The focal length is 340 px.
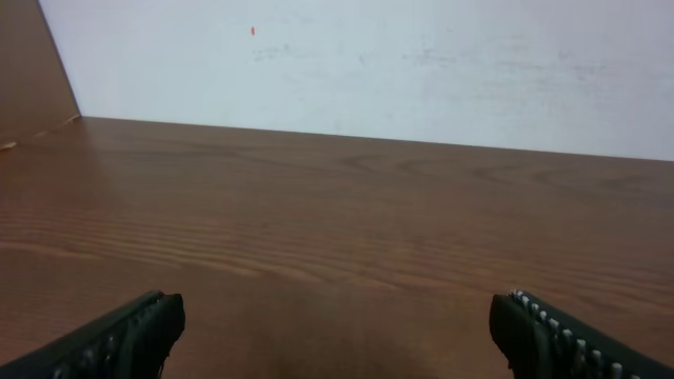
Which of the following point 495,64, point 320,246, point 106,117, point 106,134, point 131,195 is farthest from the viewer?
point 106,117

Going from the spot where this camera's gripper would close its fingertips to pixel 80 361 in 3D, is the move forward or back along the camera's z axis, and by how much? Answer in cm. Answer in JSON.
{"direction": "back", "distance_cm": 3.2}

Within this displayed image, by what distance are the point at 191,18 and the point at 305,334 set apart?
51.4 cm

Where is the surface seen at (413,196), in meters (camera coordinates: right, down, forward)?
(0.098, 0.008, 0.454)

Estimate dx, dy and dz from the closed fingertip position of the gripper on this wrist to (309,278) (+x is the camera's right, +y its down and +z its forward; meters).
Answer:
(-0.028, 0.050, 0.228)

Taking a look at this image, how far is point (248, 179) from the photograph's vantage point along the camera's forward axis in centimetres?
47.4

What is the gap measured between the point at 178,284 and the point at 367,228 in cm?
20.0

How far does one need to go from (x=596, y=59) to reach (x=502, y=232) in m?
0.341

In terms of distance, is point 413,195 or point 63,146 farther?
point 63,146

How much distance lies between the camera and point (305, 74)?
0.567 metres

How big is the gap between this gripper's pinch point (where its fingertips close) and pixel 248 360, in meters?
0.193

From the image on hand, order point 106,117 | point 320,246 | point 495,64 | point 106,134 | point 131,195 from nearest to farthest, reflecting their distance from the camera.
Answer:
point 320,246 < point 131,195 < point 495,64 < point 106,134 < point 106,117

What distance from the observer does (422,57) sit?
53.6 centimetres

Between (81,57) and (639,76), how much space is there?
0.917m

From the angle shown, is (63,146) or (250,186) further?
(63,146)

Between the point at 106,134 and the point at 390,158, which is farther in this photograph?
the point at 106,134

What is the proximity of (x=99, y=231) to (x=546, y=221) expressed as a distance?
1.698 feet

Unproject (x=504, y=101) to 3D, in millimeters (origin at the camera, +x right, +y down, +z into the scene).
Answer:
(272, -146, 560)

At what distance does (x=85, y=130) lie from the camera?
0.596 m

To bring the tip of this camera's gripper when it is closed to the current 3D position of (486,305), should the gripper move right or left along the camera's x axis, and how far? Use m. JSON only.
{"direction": "right", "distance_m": 0.132}

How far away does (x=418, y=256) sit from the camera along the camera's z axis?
356 millimetres

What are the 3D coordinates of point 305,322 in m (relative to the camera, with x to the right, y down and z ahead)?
(-0.028, 0.110, 0.282)

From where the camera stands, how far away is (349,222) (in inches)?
15.77

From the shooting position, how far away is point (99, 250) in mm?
344

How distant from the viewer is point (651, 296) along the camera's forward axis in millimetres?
321

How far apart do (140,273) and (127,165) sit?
0.239 meters

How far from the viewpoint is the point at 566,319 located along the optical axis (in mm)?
75
